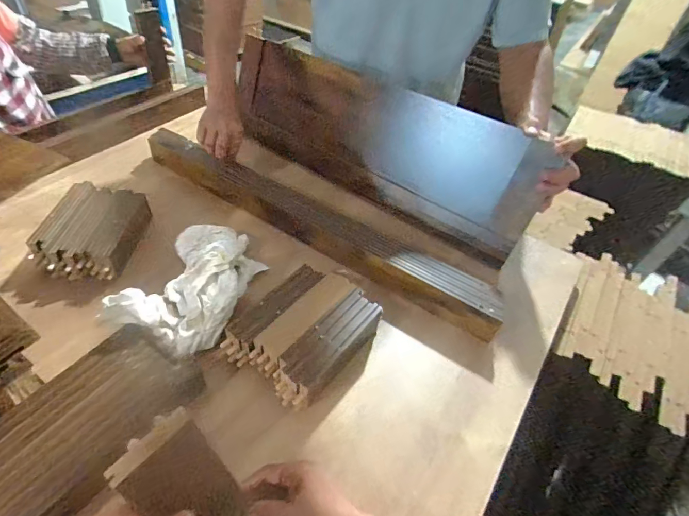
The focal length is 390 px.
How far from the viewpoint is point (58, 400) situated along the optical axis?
46.4cm

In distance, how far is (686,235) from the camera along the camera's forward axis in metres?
1.54

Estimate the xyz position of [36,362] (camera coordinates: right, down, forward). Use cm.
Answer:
(-46.7, 15.9, 55.2)

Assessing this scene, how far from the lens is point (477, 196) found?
77.0cm

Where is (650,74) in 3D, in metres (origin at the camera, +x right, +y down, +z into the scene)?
(1.254, -0.761, 1.755)

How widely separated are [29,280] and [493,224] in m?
0.85

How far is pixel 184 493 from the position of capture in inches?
12.55

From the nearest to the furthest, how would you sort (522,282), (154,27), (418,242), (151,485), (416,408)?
(151,485), (416,408), (522,282), (418,242), (154,27)

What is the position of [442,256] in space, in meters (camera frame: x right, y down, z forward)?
(0.201, -0.003, 0.844)

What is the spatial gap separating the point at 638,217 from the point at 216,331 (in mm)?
1696

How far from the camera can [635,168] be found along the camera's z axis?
1.36 meters

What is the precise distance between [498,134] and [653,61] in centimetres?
155.8

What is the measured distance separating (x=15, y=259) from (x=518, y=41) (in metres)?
1.10

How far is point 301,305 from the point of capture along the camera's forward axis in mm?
598

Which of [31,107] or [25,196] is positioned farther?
[31,107]

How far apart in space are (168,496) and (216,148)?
0.66 m

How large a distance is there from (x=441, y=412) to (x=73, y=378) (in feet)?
1.66

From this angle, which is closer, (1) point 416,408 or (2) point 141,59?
(1) point 416,408

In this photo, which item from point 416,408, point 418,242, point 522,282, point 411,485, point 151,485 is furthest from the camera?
point 418,242

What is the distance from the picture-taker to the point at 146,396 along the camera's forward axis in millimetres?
487

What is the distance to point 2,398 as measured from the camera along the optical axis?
453mm

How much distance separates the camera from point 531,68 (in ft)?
2.82

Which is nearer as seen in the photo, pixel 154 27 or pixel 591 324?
pixel 591 324
